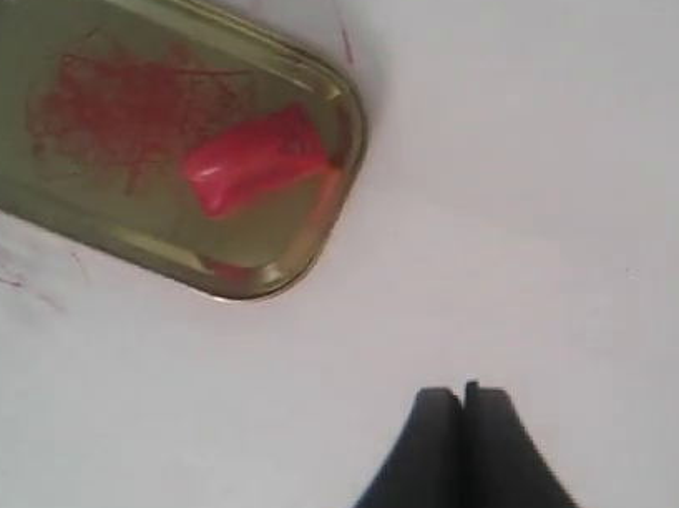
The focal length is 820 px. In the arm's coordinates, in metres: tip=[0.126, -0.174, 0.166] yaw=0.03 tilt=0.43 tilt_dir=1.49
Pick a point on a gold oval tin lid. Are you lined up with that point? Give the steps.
Gold oval tin lid: pixel (78, 75)
Where the gripper would land: (431, 355)
Error right in the image: about -0.115 m
Error up in the image: about 0.091 m
Image right, in the arm's axes = (cos(yaw), sin(yaw)) = (cos(0.03), sin(0.03)) = (1.000, 0.030)
Image up, in the arm's axes = (-sin(yaw), cos(yaw)) = (-0.030, 1.000)
Move = error right * image right + error up * image up = -0.115 * (1.000, 0.030) + 0.091 * (-0.030, 1.000) = (-0.118, 0.088) m
New position = tip + move = (0.126, -0.174) + (-0.118, 0.088) = (0.008, -0.086) m
Length of the move = sqrt((-0.118)^2 + 0.088^2) = 0.147 m
Lined up (within 0.02 m)? 0.147 >= 0.02, so no
